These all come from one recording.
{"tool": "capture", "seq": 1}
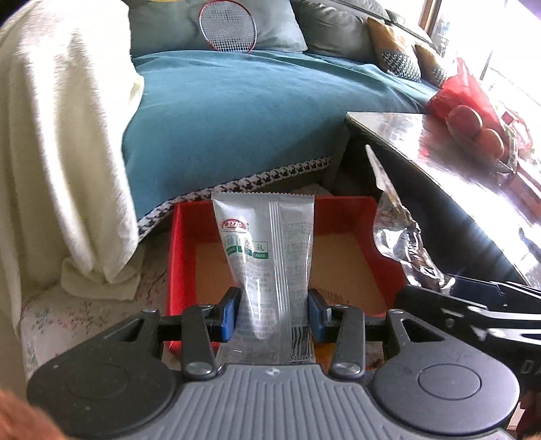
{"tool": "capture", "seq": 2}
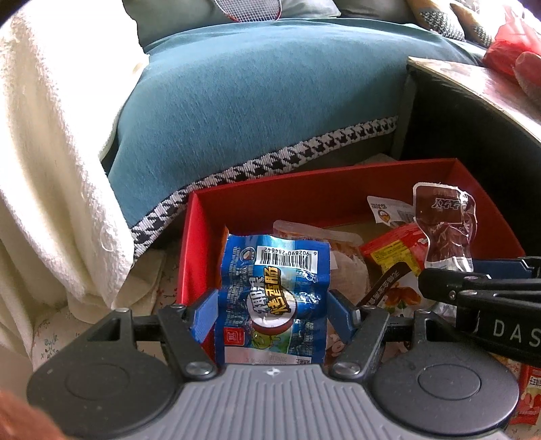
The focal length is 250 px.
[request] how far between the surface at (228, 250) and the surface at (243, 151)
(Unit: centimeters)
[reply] 9.7cm or so.
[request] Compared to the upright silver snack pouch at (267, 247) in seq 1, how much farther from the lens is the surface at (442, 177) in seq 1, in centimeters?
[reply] Looks like 16.7cm.
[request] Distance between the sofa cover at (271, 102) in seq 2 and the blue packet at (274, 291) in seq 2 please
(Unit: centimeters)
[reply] Approximately 15.9cm.
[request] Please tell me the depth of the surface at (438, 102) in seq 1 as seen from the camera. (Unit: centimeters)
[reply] Close to 55.9cm.
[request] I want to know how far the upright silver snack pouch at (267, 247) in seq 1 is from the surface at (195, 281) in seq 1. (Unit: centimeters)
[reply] The distance is about 18.8cm.
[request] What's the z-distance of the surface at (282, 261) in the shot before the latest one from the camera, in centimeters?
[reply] I'd say 14.3cm.
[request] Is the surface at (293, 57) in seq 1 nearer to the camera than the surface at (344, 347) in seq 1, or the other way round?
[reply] The surface at (344, 347) in seq 1 is nearer.
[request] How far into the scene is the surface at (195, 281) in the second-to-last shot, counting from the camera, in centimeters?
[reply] Maybe 30.2cm.
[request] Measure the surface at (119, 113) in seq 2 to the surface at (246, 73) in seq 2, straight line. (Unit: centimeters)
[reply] The distance is about 13.8cm.
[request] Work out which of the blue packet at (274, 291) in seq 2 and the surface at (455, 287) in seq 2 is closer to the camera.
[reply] Going with the surface at (455, 287) in seq 2.
